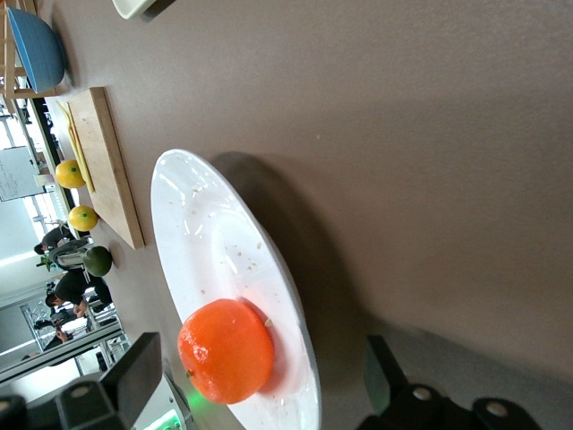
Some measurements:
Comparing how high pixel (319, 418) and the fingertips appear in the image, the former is lower.
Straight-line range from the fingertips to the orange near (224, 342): 7.5 cm.
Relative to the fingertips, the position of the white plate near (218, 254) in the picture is higher.
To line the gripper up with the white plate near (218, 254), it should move 4.5 cm to the left and 1.6 cm up.
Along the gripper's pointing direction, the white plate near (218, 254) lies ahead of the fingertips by 11.6 cm.
